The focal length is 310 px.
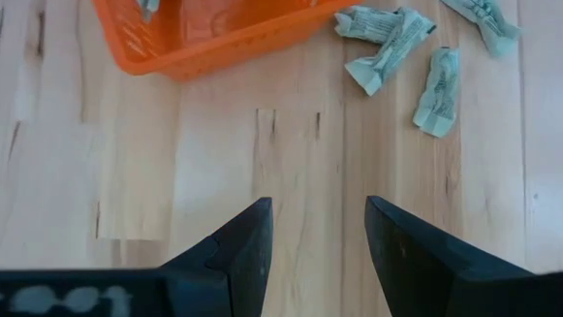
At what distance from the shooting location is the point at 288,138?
0.19 meters

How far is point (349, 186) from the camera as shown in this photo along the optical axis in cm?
18.7

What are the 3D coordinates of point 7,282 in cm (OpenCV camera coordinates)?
(-3.0, 1.4, 3.6)

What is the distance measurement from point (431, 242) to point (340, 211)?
0.12 m

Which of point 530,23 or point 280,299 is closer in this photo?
point 280,299

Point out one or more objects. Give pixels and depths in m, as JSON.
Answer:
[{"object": "tray", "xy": [243, 39], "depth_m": 0.135}]

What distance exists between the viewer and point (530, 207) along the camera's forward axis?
195 millimetres

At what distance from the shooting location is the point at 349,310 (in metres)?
0.18

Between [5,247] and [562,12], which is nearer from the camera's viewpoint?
[5,247]

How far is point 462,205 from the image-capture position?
0.19 metres

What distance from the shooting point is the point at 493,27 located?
7.67 inches

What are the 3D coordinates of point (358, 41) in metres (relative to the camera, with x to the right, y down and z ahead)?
(0.049, -0.074, 0.196)

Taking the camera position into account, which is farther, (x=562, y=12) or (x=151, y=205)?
(x=562, y=12)

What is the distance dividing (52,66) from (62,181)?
0.07 m

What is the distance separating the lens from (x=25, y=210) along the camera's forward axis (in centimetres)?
17.2

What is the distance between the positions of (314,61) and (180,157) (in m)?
0.10

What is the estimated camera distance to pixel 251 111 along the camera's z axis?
0.19 meters

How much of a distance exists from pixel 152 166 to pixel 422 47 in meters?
0.18
